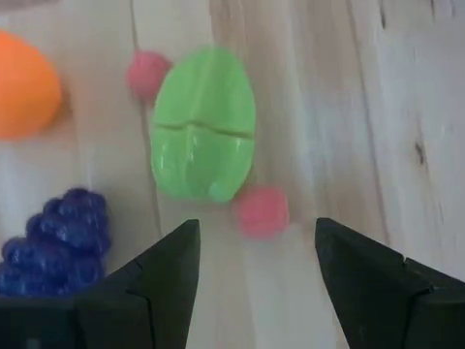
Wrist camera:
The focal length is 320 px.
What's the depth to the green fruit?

~13.5 cm

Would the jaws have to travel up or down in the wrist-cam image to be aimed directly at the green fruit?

up

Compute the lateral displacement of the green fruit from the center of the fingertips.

2.2 cm left

